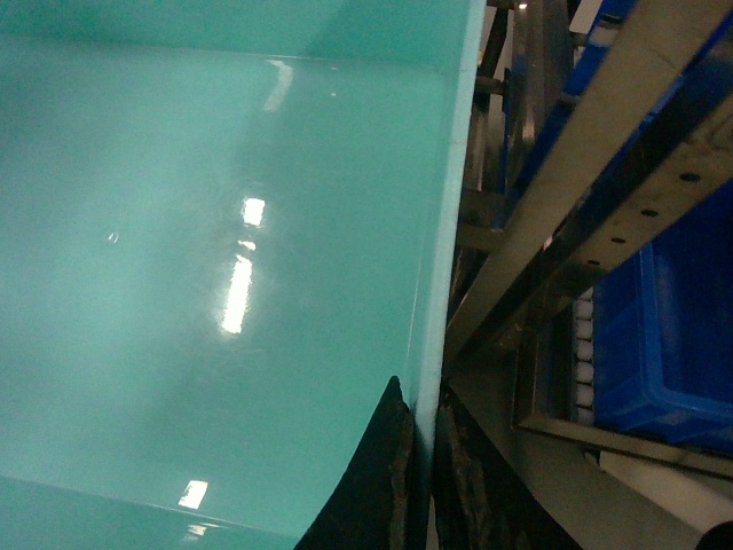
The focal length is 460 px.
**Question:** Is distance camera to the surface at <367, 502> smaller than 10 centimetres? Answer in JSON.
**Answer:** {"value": true}

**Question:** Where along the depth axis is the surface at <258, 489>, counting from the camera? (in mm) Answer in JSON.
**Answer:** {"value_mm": 174}

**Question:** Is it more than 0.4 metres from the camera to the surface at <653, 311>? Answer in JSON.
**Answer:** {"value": true}

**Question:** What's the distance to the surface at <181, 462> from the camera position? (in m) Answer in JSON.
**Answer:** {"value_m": 0.180}

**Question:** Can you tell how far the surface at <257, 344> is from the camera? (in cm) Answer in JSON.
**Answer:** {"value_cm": 19.3}

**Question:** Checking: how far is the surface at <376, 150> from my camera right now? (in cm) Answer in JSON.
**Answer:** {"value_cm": 21.3}

